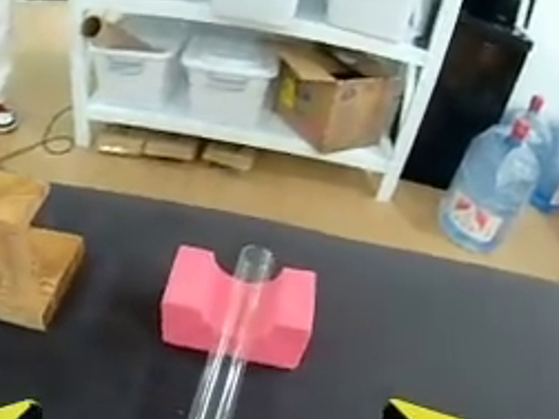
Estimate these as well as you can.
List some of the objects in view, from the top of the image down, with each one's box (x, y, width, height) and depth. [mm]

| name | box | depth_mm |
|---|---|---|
| white storage bin | [89, 27, 97, 84] | 1500 |
| white storage bin | [182, 33, 98, 96] | 1427 |
| cardboard box | [277, 42, 127, 111] | 1373 |
| white metal shelf | [89, 93, 304, 80] | 1556 |
| blue water bottle | [439, 117, 100, 136] | 1302 |
| pink foam block | [162, 246, 155, 124] | 241 |

